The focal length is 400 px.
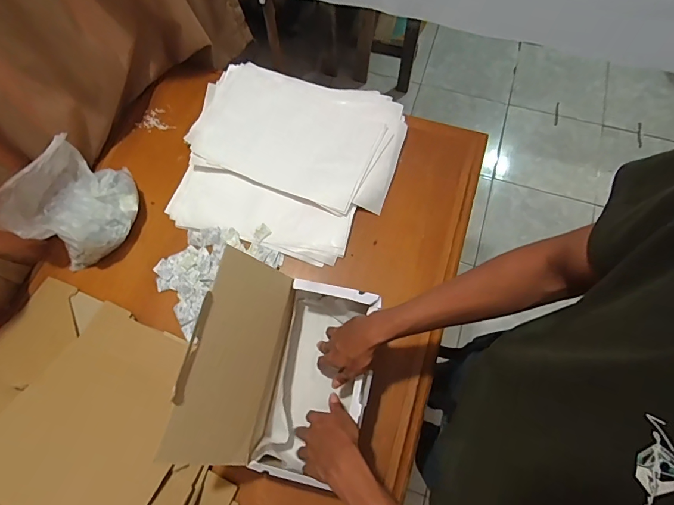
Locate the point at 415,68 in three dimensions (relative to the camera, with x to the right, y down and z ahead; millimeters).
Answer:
(352, -832, 1796)

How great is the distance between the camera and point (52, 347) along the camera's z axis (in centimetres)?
68.7

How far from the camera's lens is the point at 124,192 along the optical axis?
757 millimetres

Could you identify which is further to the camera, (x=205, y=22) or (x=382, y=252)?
(x=205, y=22)

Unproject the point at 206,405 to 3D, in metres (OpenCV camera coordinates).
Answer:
(-0.177, 0.208, 0.538)

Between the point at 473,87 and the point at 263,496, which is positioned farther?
the point at 473,87

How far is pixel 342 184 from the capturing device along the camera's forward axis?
2.577 feet

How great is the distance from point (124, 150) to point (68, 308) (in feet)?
1.174

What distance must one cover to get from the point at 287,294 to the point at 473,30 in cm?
85.1

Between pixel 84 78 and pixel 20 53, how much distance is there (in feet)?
0.386

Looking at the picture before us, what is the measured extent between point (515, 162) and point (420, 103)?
49.7cm

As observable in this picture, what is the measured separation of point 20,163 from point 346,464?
71.6 cm

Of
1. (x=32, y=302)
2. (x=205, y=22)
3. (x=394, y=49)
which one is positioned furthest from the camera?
(x=394, y=49)

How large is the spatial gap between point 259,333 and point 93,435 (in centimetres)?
31.6

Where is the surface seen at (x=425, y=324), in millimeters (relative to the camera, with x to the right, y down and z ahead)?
(113, 92, 518)

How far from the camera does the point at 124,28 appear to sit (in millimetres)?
772

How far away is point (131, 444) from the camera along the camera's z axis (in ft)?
2.073

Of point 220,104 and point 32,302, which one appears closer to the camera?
point 32,302

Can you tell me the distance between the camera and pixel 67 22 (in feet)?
2.057

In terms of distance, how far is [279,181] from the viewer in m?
0.794

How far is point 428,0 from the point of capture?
0.971 meters

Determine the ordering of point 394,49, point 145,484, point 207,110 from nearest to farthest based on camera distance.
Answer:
point 145,484 → point 207,110 → point 394,49

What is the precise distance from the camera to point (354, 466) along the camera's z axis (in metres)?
0.481
